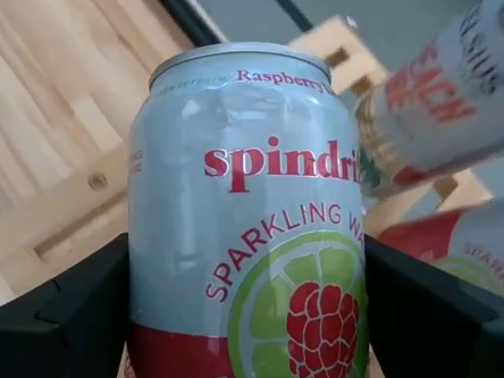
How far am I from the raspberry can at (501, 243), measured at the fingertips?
roughly 9.9 cm
